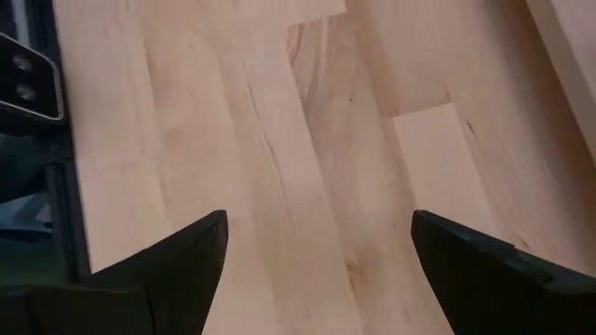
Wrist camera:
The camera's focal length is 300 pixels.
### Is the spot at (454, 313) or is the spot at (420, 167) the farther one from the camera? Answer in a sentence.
The spot at (420, 167) is farther.

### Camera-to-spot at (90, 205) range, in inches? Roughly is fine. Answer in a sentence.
It's roughly 7 inches from the lens.

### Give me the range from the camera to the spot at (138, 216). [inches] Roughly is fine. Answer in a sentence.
It's 7 inches away.

